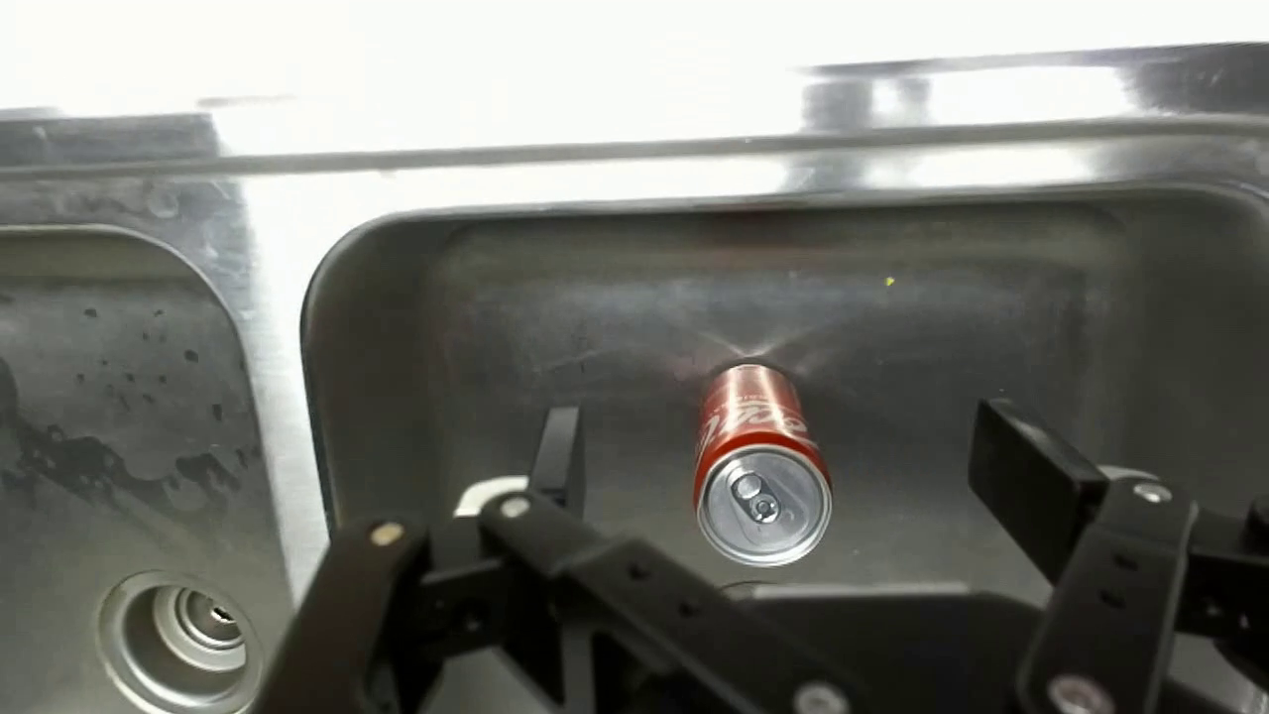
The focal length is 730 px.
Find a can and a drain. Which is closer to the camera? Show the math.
Can: pixel (749, 421), depth: about 30.5 cm
Drain: pixel (184, 641), depth: about 48.1 cm
Depths: 30.5 < 48.1
Closer: can
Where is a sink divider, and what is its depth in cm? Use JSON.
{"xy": [272, 398], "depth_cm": 27.4}
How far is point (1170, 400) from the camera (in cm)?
32.0
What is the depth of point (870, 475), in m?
0.387
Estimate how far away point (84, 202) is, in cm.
26.6
